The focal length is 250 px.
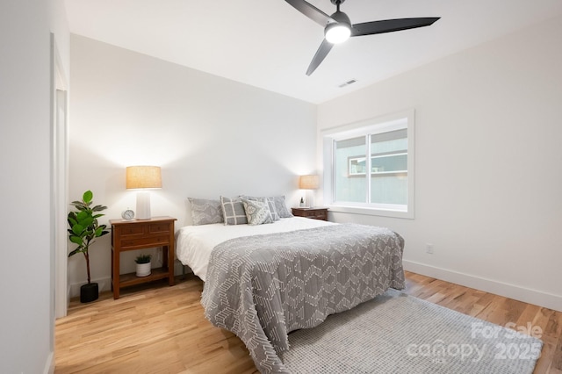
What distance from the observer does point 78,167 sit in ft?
8.68

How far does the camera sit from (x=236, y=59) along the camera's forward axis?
3.12 meters

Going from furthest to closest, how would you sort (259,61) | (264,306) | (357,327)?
(259,61), (357,327), (264,306)

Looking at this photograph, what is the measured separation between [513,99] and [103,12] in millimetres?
4137

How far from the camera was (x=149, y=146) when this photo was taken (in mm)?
3059

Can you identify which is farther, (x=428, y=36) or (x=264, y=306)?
(x=428, y=36)

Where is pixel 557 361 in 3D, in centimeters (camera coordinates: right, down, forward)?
(180, 114, 162)

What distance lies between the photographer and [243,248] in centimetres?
184

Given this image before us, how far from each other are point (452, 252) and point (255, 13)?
134 inches

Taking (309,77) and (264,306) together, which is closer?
(264,306)

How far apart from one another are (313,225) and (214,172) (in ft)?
5.20

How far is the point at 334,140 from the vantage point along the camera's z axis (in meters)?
4.84

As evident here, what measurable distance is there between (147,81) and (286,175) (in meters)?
2.45

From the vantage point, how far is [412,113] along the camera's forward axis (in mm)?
3355

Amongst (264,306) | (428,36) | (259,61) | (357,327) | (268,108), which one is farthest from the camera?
(268,108)

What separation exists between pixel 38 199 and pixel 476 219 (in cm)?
380

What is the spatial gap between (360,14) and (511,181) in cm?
227

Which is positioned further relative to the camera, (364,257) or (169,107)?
(169,107)

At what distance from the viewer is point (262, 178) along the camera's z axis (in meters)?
4.05

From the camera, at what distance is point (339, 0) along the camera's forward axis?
1.98 meters

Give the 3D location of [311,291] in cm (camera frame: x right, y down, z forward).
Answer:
(23, 78, 186)

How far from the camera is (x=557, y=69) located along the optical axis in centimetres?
233

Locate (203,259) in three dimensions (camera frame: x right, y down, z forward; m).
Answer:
(-0.71, 0.66, 2.26)
